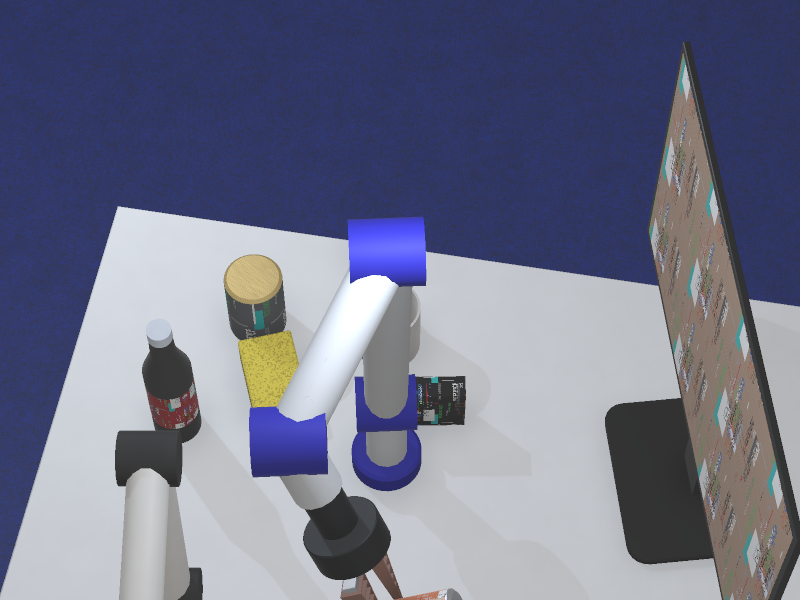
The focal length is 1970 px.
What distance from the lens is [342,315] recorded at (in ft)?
6.062

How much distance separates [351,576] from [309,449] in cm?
16.3

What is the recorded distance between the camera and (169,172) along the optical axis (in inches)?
145.36

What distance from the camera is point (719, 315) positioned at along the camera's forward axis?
2133 millimetres

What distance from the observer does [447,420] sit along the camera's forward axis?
248.0 cm

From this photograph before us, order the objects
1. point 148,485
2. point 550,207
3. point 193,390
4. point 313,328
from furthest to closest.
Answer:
point 550,207, point 313,328, point 193,390, point 148,485

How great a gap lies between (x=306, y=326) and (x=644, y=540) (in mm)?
521

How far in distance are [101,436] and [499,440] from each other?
0.502 m

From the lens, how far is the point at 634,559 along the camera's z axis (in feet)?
7.849

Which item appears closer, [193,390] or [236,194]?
[193,390]

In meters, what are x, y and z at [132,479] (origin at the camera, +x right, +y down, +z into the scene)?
(-0.266, 0.178, 1.958)

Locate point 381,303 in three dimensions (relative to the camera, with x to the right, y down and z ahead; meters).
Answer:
(-0.017, 0.003, 1.853)

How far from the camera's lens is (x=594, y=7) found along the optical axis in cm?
390.0

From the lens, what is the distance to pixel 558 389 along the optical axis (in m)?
2.518

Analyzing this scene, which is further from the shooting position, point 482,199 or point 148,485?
point 482,199

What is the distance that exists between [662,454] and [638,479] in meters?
0.047

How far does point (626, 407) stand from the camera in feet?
8.180
